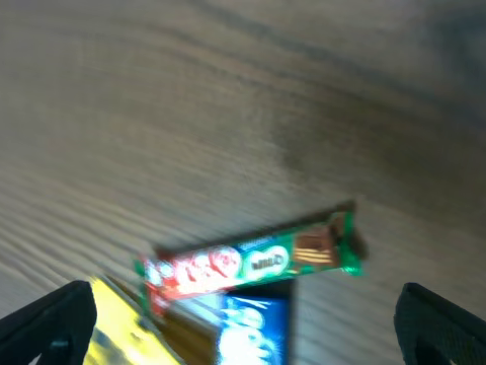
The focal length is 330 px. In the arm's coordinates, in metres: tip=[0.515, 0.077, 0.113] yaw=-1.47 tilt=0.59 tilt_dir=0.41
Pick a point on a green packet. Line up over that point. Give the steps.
Green packet: at (304, 249)
Where the gripper would land: (274, 258)
Error right in the picture ≈ 0.018 m
Error up in the picture ≈ 0.005 m
Picture right, in the arm's axes = (cos(yaw), sin(yaw)) = (cos(-1.47), sin(-1.47)) = (0.101, -0.995)
Picture up, in the arm's axes = (-sin(yaw), cos(yaw)) = (0.995, 0.101)
Move = error right * picture right + error up * picture up = 0.018 * (0.101, -0.995) + 0.005 * (0.995, 0.101) = (0.007, -0.017) m
Goal = tip + move = (0.515, 0.077) + (0.007, -0.017) = (0.522, 0.060) m
Length of the move = sqrt(0.007^2 + (-0.017)^2) = 0.018 m
Lined up already (within 0.02 m)? 0.018 < 0.02, so yes
